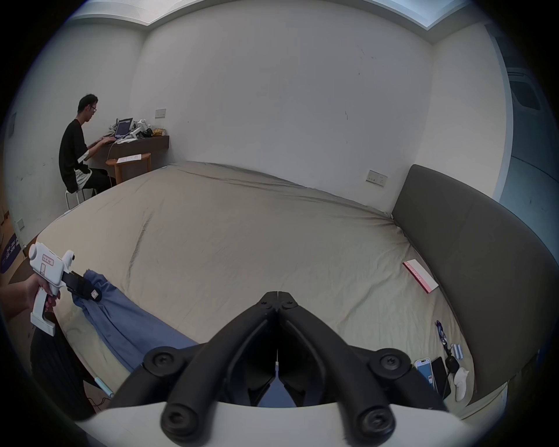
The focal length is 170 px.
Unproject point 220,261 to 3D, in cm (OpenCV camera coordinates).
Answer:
(-18.4, 11.6, 48.1)

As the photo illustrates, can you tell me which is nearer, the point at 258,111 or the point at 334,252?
the point at 334,252

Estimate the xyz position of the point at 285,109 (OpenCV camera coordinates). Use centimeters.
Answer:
(4.4, -87.5, 107.3)

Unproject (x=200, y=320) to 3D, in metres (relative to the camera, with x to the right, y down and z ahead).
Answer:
(-0.182, 0.221, 0.307)

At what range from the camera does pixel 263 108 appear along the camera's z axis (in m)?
1.093

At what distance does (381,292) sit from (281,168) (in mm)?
1132

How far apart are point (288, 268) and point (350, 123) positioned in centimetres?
115.7

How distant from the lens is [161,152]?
1353 mm

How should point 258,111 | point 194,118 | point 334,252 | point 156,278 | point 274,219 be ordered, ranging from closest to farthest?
point 156,278
point 334,252
point 274,219
point 258,111
point 194,118

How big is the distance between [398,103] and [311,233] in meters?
1.274

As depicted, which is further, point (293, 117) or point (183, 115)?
point (183, 115)

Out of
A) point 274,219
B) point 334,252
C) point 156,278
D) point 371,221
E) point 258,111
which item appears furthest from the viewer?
point 258,111

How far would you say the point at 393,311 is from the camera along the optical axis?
0.413m

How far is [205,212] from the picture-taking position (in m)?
0.695

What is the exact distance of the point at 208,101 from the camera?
1.107 meters

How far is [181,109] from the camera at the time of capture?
3.804ft

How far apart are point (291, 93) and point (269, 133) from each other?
36.8cm

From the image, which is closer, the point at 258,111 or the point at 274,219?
the point at 274,219

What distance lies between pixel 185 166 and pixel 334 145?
1.252 m

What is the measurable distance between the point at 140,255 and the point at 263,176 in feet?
3.493

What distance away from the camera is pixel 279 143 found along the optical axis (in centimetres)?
120.9

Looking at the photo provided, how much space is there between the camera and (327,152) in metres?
1.171

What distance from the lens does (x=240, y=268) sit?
476 millimetres
